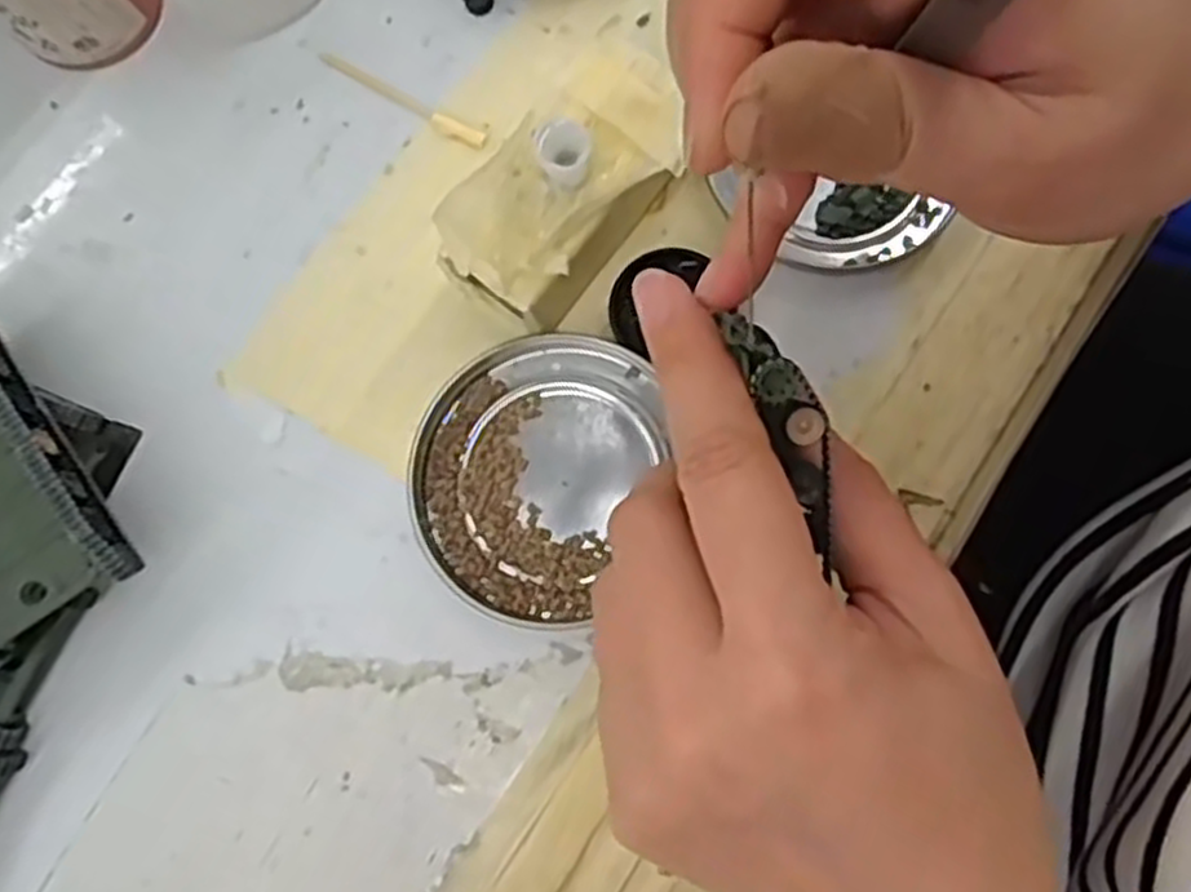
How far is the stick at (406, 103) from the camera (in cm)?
30.1
